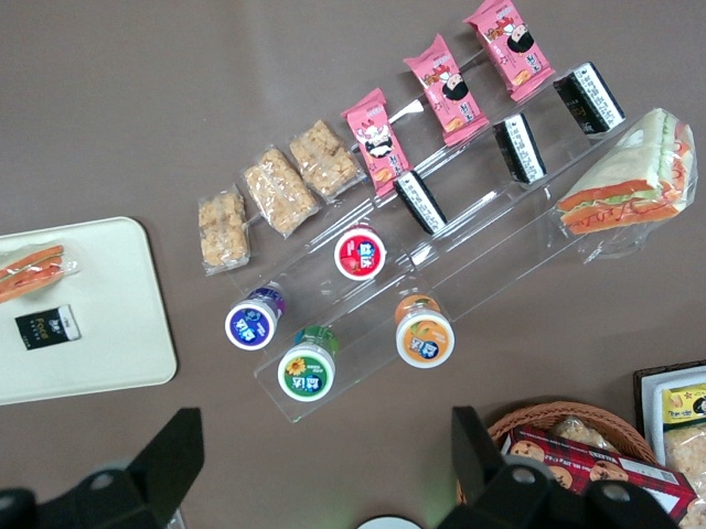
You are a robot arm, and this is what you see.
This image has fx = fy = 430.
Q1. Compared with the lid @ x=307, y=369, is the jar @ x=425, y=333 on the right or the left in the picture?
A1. right

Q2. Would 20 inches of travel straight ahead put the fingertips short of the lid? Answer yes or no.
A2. No

